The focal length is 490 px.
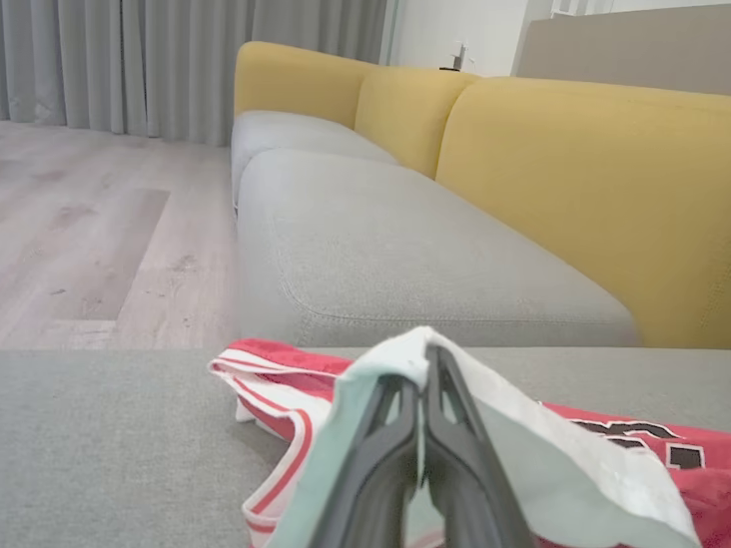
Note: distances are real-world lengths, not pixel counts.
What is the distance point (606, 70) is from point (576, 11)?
0.509 m

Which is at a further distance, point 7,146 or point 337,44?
point 337,44

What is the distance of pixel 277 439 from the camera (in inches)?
11.26

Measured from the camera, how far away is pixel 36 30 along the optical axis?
3012 mm

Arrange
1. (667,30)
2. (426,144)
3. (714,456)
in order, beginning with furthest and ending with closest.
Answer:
(426,144) → (667,30) → (714,456)

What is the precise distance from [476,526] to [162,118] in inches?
144.27

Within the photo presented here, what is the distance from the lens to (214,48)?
327.9 cm

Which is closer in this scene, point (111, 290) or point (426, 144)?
point (111, 290)

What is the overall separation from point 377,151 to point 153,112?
2.083m

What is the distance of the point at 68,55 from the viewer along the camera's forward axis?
3.101m

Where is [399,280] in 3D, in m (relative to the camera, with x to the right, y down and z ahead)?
(0.045, 0.010, 0.633)

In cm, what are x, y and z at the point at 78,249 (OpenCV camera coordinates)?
(-80.8, -6.6, 147.5)

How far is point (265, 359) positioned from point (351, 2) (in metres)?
3.568

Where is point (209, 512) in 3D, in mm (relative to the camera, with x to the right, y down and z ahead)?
(-75, 114, 231)

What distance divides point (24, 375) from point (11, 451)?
0.085 metres

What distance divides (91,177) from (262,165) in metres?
1.269

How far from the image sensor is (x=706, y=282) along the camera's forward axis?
0.662m

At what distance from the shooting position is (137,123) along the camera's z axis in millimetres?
3315

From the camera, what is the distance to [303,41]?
11.103ft

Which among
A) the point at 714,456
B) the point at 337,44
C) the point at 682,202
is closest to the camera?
the point at 714,456

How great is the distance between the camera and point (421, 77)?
1865mm

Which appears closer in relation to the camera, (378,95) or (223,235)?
(223,235)

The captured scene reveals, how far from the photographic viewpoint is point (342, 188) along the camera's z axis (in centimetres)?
105.1
